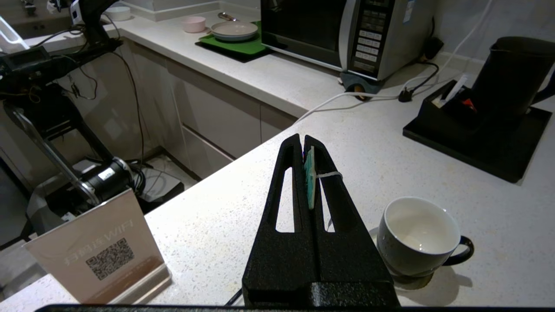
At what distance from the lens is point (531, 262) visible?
423 millimetres

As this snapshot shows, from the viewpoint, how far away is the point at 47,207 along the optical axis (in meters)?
1.234

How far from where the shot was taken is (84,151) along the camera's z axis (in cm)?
148.8

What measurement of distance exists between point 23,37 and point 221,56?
4.147 ft

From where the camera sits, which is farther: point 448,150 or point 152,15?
point 152,15

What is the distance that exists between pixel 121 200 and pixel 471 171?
2.065ft

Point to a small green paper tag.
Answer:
(309, 177)

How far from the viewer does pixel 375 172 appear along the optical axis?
1.879ft

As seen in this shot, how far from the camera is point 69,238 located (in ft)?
0.901

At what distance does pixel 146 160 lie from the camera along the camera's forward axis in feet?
5.981

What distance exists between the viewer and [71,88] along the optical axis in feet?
3.971

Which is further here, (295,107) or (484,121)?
(295,107)

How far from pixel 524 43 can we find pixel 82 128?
1.429 metres

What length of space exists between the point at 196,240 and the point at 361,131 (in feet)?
1.476

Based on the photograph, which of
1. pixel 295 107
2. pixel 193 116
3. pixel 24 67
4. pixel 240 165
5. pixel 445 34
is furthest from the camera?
pixel 193 116

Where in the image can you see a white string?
(328, 174)

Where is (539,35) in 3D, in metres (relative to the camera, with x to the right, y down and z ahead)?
(0.756, -0.362, 0.811)

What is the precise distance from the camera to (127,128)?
164.0 centimetres

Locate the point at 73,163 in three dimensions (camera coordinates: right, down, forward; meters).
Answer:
(-1.060, 0.015, 1.459)
